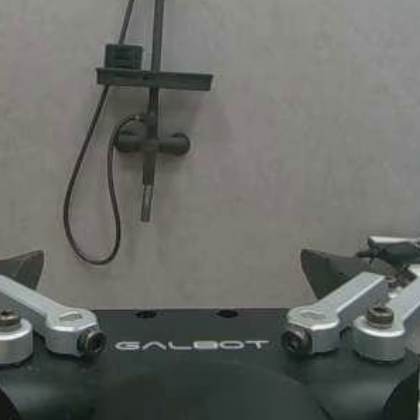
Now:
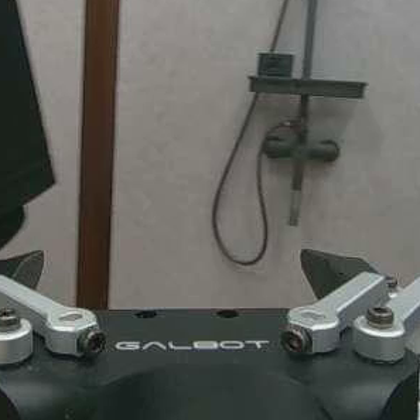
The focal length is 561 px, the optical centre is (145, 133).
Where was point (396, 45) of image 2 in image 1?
[241, 38]
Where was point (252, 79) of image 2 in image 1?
[99, 71]
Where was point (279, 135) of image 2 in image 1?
[130, 128]
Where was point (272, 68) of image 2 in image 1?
[120, 60]
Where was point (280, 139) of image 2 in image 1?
[132, 133]
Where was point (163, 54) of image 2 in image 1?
[7, 44]
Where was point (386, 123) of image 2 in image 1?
[234, 115]
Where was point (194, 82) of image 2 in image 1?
[41, 75]
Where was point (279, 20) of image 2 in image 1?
[127, 10]
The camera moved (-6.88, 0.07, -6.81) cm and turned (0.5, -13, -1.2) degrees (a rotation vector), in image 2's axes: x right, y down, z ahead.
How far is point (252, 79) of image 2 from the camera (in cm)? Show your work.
Match in image 1: (99, 71)
Lens distortion: small
Without the rotation = (99, 71) rotated by (-0.5, 13, 1.2) degrees = (228, 76)
Disparity in x = 228 - 252 = -24 px
Pixels from centre = 228 - 145 = 83 px
Depth = (focal length * move right - pixels from centre * move ahead) / disparity = (561 * (-6.88) - 83 * (-6.81)) / (-24) = (-3859.68 - (-565.23)) / (-24) = -3294.45 / (-24) = 137.3 cm
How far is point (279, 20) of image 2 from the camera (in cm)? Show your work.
Match in image 1: (127, 10)
Lens distortion: small
Without the rotation = (127, 10) rotated by (-0.5, 13, 1.2) degrees = (258, 14)
Disparity in x = 258 - 279 = -21 px
Pixels from centre = 258 - 145 = 113 px
Depth = (focal length * move right - pixels from centre * move ahead) / disparity = (561 * (-6.88) - 113 * (-6.81)) / (-21) = (-3859.68 - (-769.53)) / (-21) = -3090.15 / (-21) = 147.2 cm
